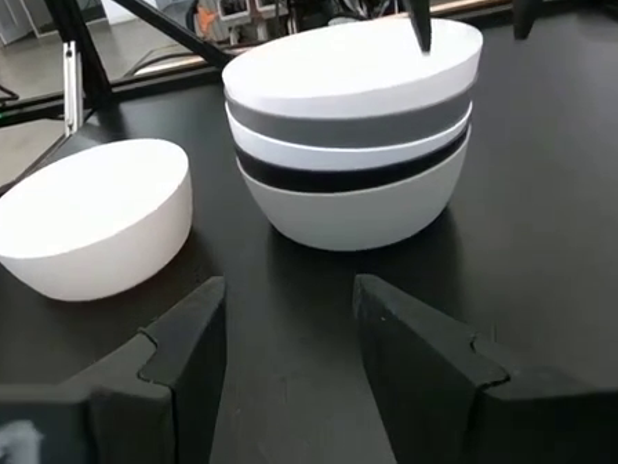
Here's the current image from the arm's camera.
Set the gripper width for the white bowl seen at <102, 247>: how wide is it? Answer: approximately 5.1 in
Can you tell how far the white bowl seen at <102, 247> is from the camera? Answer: approximately 10.8 in
